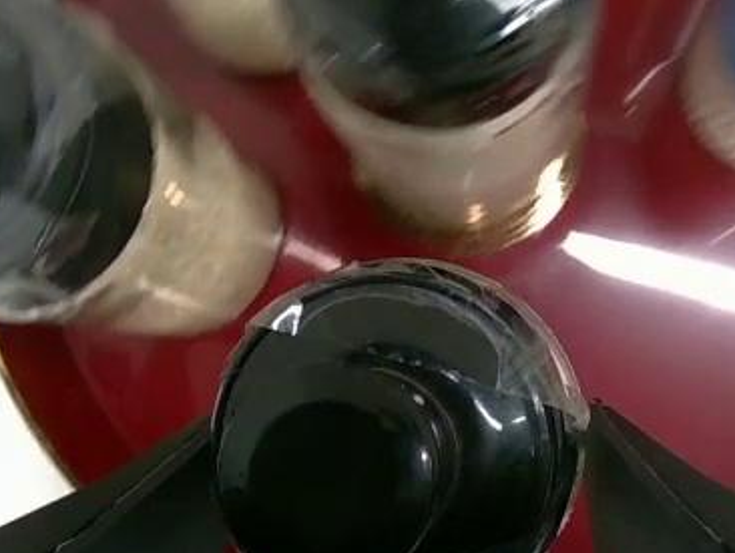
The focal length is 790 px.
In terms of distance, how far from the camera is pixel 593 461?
131 mm

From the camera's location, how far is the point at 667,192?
23.0 centimetres

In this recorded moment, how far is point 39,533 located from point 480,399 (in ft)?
0.199

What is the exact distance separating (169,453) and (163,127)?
7.5cm

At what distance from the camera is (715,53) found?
0.647ft

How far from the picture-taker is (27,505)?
0.843ft

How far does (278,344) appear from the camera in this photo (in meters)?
0.125

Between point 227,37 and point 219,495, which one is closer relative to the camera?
point 219,495

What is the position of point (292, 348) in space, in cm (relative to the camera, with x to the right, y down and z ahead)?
(-1.1, 1.1, 12.4)

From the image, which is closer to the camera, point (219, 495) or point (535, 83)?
point (219, 495)

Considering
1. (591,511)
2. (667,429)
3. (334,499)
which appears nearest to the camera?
(334,499)

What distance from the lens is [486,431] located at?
115mm

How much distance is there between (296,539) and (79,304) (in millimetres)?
79

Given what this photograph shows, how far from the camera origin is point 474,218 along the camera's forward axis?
0.212m

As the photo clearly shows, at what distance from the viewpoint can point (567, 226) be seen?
23.4 centimetres

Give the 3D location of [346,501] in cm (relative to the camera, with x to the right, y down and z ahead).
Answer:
(-0.3, 3.2, 11.1)

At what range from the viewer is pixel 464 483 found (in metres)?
0.114

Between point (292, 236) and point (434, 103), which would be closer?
point (434, 103)

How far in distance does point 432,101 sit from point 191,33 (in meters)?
0.127

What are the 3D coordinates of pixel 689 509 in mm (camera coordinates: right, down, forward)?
(38, 27, 89)

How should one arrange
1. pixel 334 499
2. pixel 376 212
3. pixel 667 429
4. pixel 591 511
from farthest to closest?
pixel 376 212, pixel 667 429, pixel 591 511, pixel 334 499

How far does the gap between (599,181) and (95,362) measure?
0.542ft

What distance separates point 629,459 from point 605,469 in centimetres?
1.4
